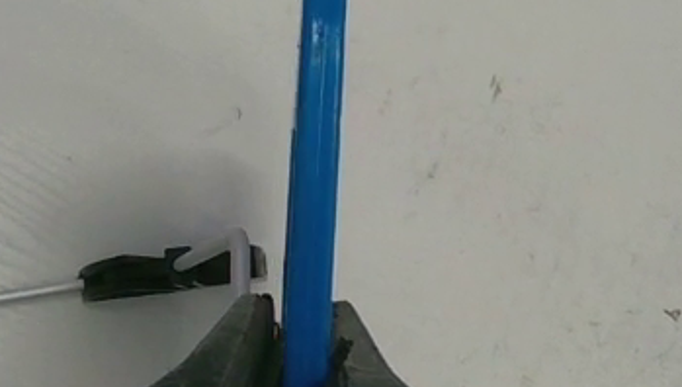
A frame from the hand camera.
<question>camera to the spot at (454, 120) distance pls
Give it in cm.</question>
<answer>Somewhere near 41.2 cm.</answer>
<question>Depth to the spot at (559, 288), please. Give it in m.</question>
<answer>Maybe 0.422 m.</answer>
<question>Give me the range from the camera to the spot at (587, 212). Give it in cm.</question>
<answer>Close to 43.6 cm.</answer>
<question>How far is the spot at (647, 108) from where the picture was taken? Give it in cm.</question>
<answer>The spot at (647, 108) sits about 46.6 cm away.</answer>
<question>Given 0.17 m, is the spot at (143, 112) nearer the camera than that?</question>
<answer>no</answer>
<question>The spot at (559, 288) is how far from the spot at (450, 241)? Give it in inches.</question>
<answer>Just about 2.6 in.</answer>
